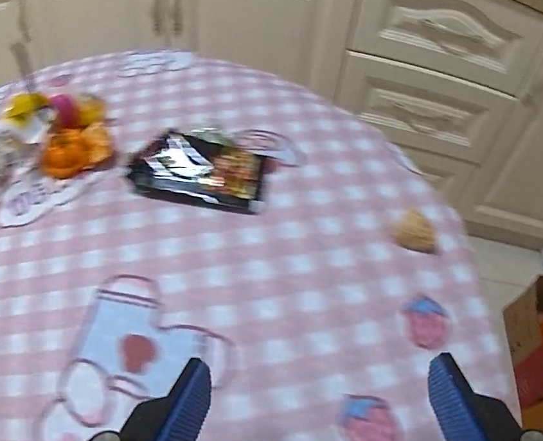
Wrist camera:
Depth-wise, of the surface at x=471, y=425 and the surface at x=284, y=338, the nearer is the surface at x=471, y=425.
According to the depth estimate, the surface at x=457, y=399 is 8.7 centimetres from the camera.
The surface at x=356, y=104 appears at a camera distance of 88.1 centimetres.
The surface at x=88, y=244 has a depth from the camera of 22.3 centimetres.
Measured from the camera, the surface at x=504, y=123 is 81.5 centimetres away.
